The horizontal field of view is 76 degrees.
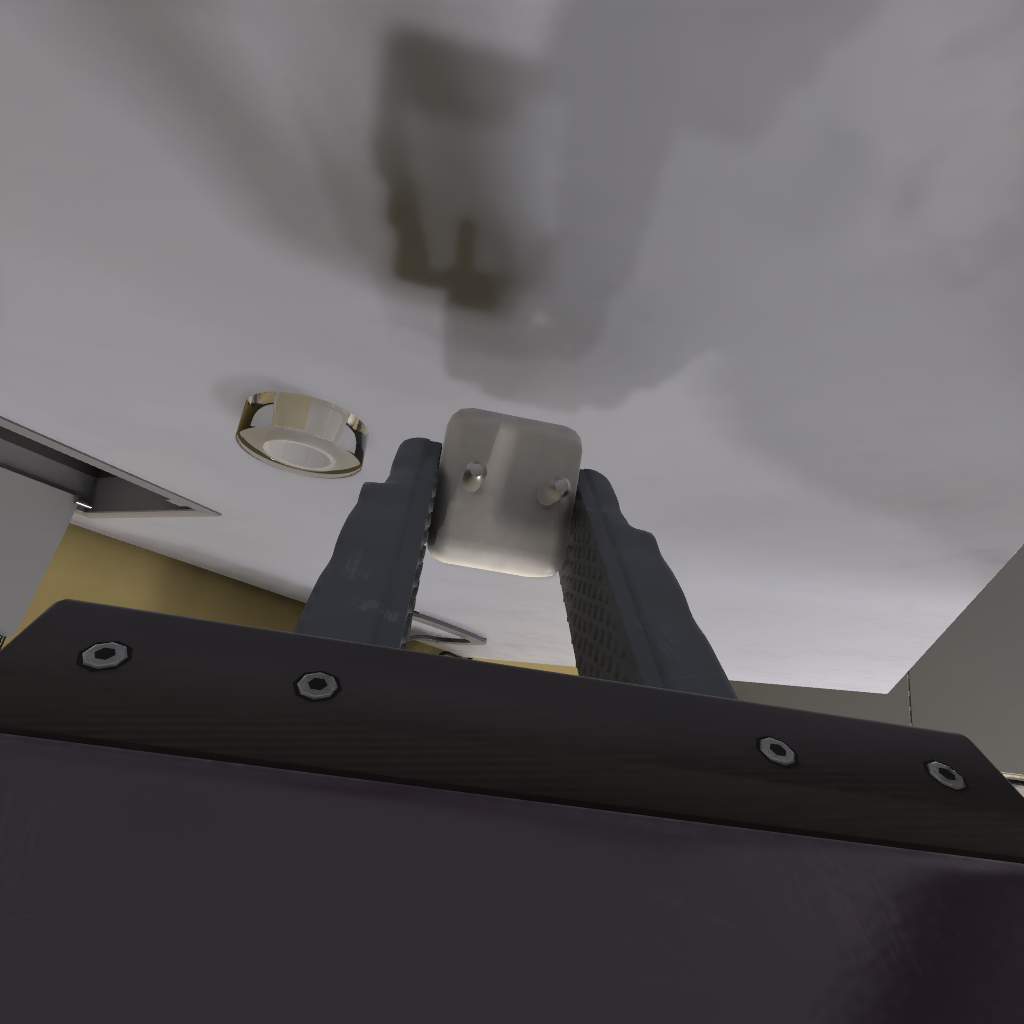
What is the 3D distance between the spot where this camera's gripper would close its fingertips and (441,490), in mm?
28

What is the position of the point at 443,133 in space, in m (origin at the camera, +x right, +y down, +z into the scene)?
(-0.014, -0.077, 0.132)

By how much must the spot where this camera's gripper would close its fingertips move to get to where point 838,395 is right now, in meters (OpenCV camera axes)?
(0.106, -0.031, 0.018)

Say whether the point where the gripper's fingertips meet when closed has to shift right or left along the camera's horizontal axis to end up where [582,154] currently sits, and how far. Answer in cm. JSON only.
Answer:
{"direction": "right", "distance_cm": 1.8}

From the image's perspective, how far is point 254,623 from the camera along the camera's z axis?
2.295 feet

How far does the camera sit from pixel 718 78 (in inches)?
4.49

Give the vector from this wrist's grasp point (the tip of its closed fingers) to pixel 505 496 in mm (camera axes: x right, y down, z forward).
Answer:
(2, 2, -25)

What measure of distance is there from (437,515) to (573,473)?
0.118 ft

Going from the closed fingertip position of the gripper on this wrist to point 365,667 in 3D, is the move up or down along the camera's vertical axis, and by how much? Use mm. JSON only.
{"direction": "down", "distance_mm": 22}

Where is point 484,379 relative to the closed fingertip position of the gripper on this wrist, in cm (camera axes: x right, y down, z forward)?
(-0.6, -4.0, 3.7)

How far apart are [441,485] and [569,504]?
0.032 meters

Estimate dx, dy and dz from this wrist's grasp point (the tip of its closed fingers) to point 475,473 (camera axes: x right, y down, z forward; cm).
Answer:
(-0.4, -0.3, -4.5)

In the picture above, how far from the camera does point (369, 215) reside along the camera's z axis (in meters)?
0.157

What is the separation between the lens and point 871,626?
49.7 centimetres

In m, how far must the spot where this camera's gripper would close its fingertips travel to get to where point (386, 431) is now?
0.105

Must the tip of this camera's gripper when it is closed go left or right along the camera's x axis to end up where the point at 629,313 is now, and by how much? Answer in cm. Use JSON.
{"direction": "right", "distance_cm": 3.6}

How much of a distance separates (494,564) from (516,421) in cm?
3.6

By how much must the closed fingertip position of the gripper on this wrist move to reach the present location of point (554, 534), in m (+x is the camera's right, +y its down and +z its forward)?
(0.014, 0.011, -0.024)

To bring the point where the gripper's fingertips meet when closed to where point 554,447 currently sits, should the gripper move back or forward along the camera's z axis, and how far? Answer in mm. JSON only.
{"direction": "back", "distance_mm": 22}

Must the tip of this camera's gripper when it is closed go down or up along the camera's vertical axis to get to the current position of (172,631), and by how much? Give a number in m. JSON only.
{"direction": "down", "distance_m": 0.018}
